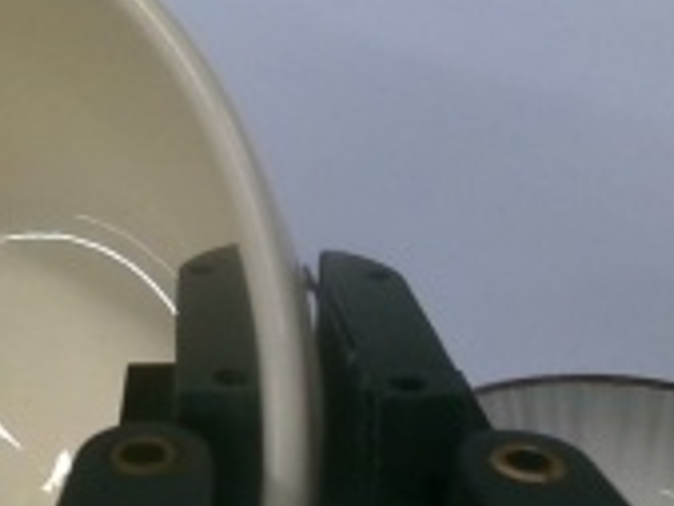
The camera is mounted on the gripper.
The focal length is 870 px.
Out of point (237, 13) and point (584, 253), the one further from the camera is point (237, 13).
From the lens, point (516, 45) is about 0.299 m away.
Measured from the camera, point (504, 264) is 0.260 m away.
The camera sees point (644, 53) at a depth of 0.291 m.
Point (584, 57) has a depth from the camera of 0.293 m.
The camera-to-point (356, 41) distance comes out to 0.309 m.
